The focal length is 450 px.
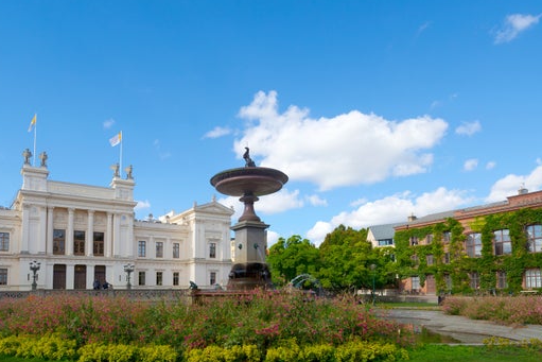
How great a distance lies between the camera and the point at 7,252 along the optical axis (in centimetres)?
4453

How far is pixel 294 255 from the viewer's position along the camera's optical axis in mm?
43680

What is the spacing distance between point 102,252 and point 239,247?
3868 centimetres

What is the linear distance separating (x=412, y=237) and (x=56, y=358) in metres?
46.4

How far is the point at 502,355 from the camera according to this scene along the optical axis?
33.1 feet

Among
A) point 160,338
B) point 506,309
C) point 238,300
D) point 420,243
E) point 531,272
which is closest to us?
point 160,338

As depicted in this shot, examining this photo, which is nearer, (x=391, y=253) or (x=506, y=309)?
(x=506, y=309)

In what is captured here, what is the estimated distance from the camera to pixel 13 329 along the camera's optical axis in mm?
10651

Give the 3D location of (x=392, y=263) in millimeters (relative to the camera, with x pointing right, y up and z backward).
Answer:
(12259, -8485, -46686)

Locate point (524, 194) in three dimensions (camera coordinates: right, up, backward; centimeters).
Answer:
(2261, -133, -4268)

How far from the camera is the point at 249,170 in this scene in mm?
15371

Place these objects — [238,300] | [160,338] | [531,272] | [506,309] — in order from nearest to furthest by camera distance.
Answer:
[160,338], [238,300], [506,309], [531,272]

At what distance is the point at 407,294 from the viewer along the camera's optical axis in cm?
5046

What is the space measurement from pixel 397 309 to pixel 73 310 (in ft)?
70.0

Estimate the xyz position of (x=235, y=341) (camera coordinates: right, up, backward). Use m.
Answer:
(-0.70, -3.17, -8.70)

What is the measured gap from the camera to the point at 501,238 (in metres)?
43.2

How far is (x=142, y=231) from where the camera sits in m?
53.9

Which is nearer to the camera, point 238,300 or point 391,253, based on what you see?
point 238,300

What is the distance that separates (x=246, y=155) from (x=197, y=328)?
877 centimetres

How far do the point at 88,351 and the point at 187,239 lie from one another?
49.1 metres

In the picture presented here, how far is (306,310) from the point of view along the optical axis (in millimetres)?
10059

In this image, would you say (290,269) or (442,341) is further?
(290,269)

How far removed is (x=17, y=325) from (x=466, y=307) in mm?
17538
